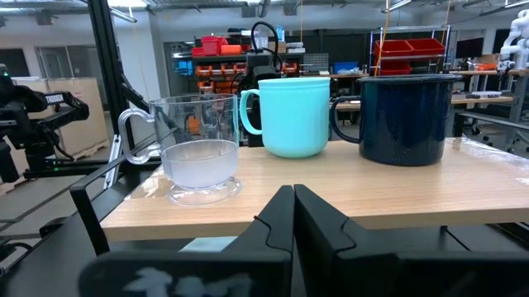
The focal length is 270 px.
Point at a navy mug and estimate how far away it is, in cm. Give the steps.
Location: (405, 120)
Edge pixels: (395, 76), (395, 165)
Apparent size = 165 - 76 = 89 px
Physical size ≈ 9.7 cm
Distance from the camera = focal length · physical size / apparent size = 270 · 9.7 / 89 = 29.4 cm
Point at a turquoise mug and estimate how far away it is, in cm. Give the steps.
Location: (295, 115)
Edge pixels: (284, 77), (284, 157)
Apparent size = 157 - 77 = 80 px
Physical size ≈ 9.6 cm
Distance from the camera = focal length · physical size / apparent size = 270 · 9.6 / 80 = 32.4 cm
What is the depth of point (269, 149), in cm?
34.5
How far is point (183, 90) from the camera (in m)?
4.441
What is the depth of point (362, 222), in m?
0.200
